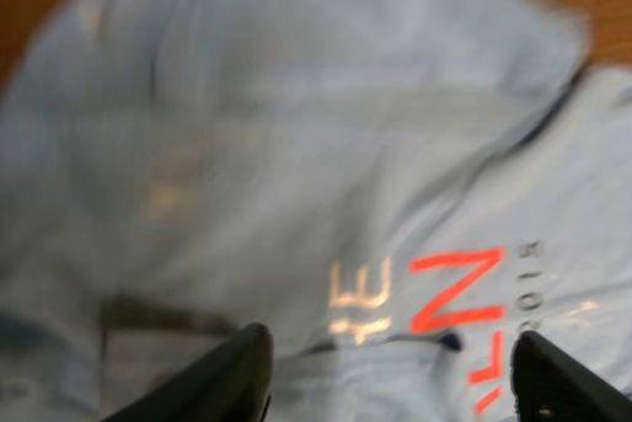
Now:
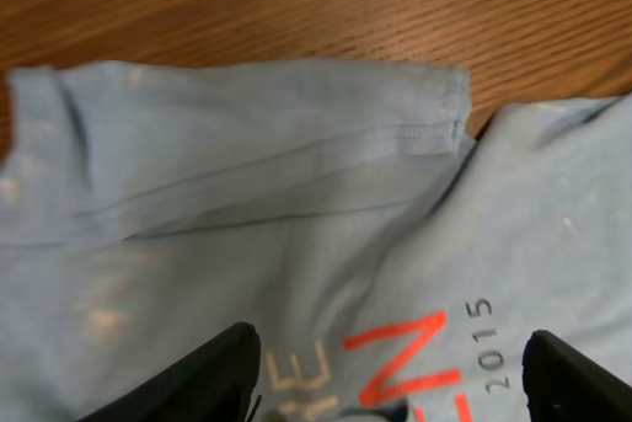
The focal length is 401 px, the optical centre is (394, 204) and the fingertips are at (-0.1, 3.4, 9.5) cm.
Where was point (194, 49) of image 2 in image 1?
out of view
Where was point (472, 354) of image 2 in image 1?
[516, 294]
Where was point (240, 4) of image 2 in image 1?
out of view
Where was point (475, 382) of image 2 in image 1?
[512, 320]
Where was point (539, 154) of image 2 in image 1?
[610, 115]
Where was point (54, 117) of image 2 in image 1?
out of view
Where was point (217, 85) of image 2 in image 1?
out of view
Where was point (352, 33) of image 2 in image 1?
out of view
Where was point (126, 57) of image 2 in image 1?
out of view
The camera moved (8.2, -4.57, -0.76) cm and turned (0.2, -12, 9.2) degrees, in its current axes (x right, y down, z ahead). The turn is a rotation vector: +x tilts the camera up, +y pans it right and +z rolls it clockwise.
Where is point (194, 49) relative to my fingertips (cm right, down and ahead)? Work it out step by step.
Same point in image 1: out of view, so can't triangulate
Depth by eye ≈ 17.7 cm
Right of the camera = (x − centre x) × depth / focal length = (194 − 394) × 17.7 / 401 = -8.8 cm
Down from the camera = (y − centre y) × depth / focal length = (49 − 204) × 17.7 / 401 = -6.8 cm
From the fingertips = (right, down, depth) − fingertips = (-8.8, -6.8, 17.7) − (-0.1, 3.4, 9.5) = (-8.7, -10.2, 8.2) cm
Between the fingers? no
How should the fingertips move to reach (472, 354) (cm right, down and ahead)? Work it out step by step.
Same point in image 1: (516, 294)
Lens distortion: small
Corrected for the turn = (516, 294) rotated by (-0.2, 12, -9.2) degrees = (630, 274)
Shift in x = 630 − 472 = 158 px
Pixels from centre = 630 − 394 = 236 px
Depth = (focal length × move right − pixels from centre × move ahead) / shift = (401 × 8.2 − 236 × (-0.76)) / 158 = (3288.2 − (-179.36)) / 158 = 3467.56 / 158 = 21.9 cm
Right of the camera = (x − centre x) × depth / focal length = (472 − 394) × 21.9 / 401 = 4.3 cm
Down from the camera = (y − centre y) × depth / focal length = (354 − 204) × 21.9 / 401 = 8.2 cm
From the fingertips = (right, down, depth) − fingertips = (4.3, 8.2, 21.9) − (-0.1, 3.4, 9.5) = (4.4, 4.8, 12.4) cm
Between the fingers? no
